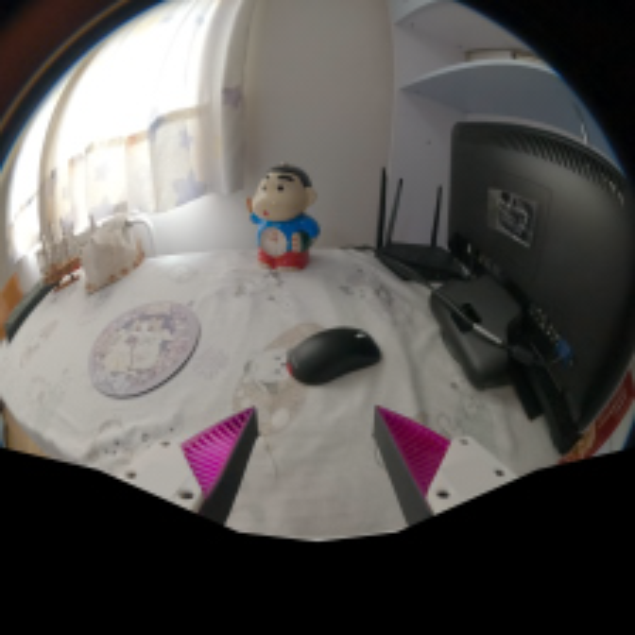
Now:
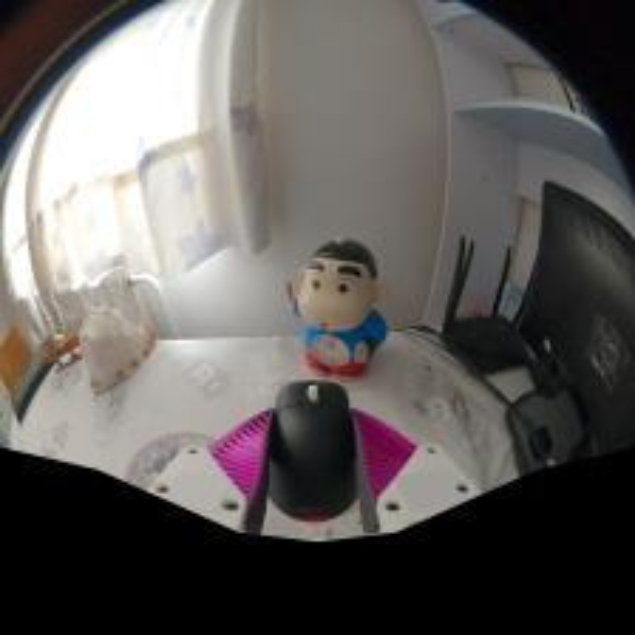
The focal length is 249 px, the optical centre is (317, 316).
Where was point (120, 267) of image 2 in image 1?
[120, 214]
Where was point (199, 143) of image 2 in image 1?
[197, 113]
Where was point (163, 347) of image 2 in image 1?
[149, 261]
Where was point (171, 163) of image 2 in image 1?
[175, 125]
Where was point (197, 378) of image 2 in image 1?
[172, 274]
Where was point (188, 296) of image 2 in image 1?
[174, 236]
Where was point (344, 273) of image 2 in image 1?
[281, 179]
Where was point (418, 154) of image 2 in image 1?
[367, 122]
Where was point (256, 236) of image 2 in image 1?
[232, 180]
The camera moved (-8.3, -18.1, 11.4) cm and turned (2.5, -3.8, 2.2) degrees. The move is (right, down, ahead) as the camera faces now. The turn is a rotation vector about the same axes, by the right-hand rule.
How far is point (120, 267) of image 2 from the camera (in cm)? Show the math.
Match in image 1: (120, 214)
Lens distortion: too large to triangulate
Estimated depth ≈ 60.7 cm
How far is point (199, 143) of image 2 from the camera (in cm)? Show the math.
Match in image 1: (197, 113)
Lens distortion: too large to triangulate
Estimated depth ≈ 44.1 cm
